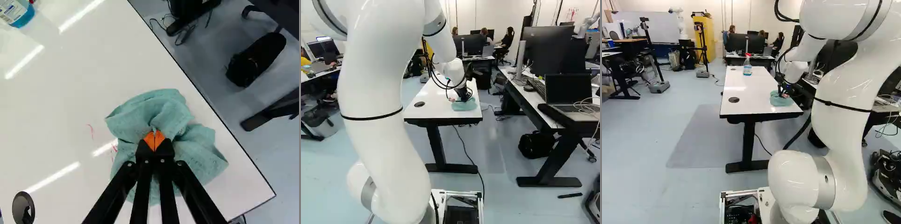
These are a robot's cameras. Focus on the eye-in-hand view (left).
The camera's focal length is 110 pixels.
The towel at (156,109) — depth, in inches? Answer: approx. 7.1 in
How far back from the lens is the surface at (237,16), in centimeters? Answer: approx. 101.6 cm
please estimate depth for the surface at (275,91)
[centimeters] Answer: approx. 85.8 cm
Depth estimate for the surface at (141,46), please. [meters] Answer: approx. 0.262 m
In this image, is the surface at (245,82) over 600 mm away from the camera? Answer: yes
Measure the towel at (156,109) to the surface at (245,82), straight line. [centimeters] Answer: approx. 97.9 cm
